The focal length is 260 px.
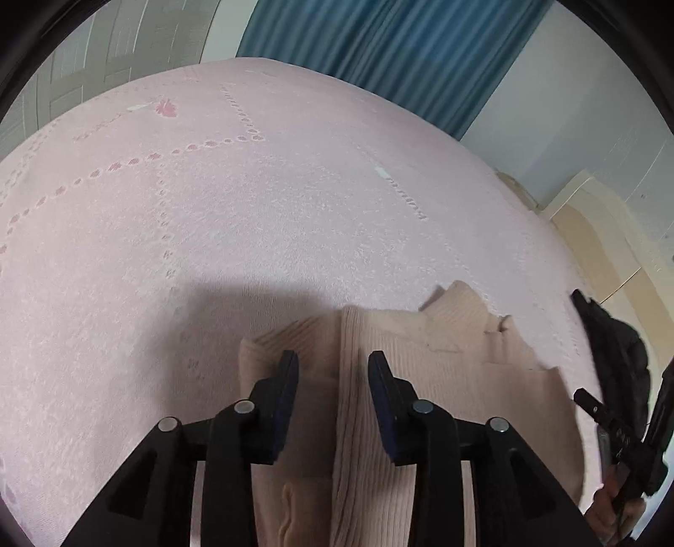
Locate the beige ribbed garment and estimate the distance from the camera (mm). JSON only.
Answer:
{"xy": [442, 358], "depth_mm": 185}

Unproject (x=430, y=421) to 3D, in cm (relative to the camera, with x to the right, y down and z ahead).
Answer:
(2.9, 3.8, 6.6)

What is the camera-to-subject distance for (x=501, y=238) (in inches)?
19.10

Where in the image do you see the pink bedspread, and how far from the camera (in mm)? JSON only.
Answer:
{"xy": [253, 211], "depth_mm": 225}

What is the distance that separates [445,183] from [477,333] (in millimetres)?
430

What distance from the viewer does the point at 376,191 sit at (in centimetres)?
33.9

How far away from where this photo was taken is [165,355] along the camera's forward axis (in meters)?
0.128

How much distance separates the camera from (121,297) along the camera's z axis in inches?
5.17

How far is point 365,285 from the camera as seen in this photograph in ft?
0.728

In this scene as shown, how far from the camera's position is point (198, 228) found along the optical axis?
189 millimetres

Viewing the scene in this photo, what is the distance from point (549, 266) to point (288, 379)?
0.901 metres

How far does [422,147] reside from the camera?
0.649 m

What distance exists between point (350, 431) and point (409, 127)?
992 millimetres

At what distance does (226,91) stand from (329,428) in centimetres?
65.6

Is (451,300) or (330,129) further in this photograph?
(330,129)

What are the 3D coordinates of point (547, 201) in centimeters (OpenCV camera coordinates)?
(171.4, -73.1, 144.3)

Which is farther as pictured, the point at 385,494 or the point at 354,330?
the point at 354,330

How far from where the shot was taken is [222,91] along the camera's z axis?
1.350ft

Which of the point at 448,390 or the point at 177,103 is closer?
the point at 448,390
